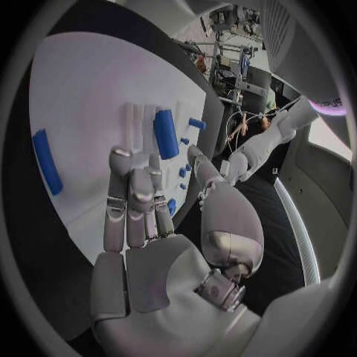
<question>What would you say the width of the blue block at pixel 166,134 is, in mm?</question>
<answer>29 millimeters</answer>
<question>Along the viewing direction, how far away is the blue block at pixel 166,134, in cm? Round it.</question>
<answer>14 centimeters</answer>
